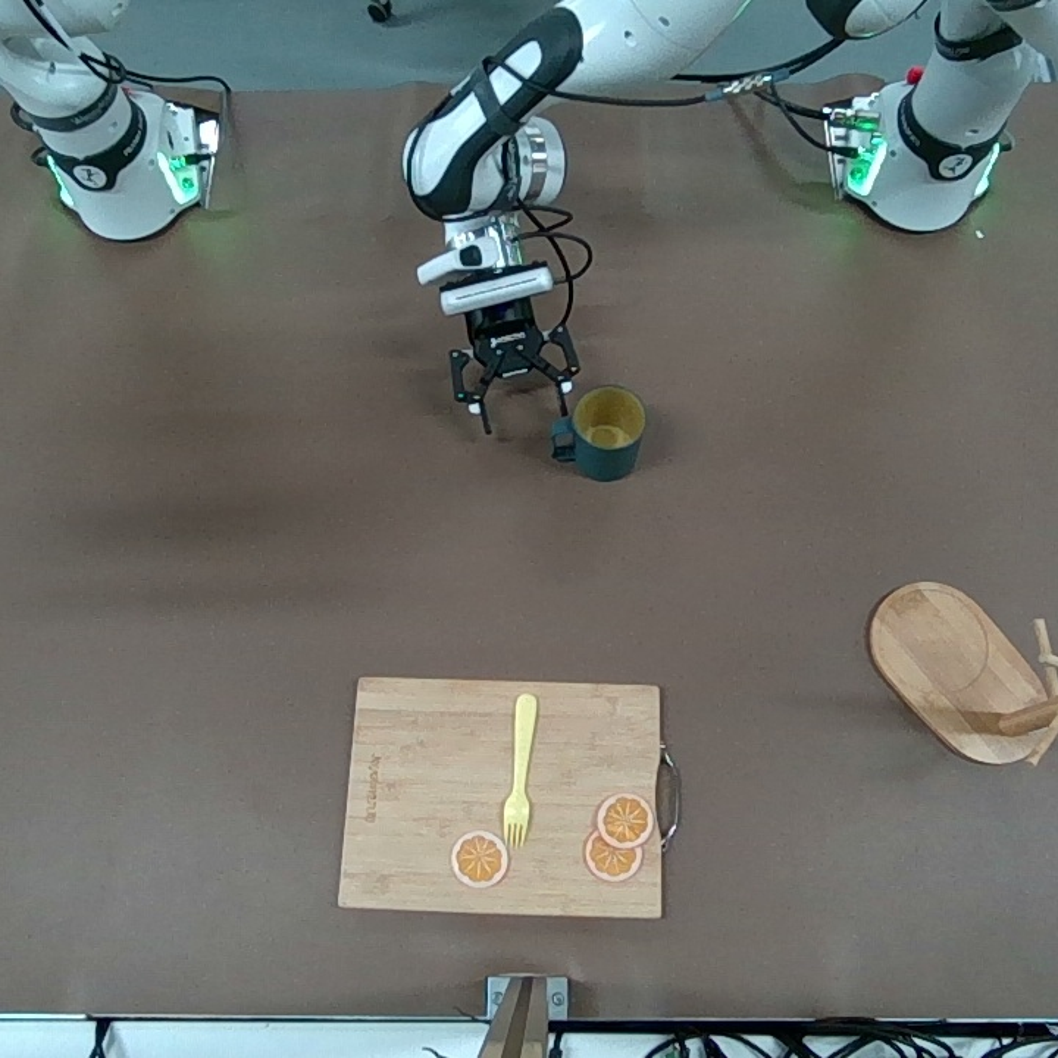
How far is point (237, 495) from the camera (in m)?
1.163
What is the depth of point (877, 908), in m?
0.984
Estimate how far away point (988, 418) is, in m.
1.177
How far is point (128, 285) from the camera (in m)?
1.269
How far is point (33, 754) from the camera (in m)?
1.058
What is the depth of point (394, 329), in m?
1.237
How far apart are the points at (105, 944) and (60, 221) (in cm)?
90.7
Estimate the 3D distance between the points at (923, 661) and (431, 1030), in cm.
64.5
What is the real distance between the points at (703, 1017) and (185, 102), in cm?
131.6
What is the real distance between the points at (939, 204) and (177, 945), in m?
1.250
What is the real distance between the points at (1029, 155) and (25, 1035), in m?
1.598
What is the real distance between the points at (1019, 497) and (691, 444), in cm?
38.8
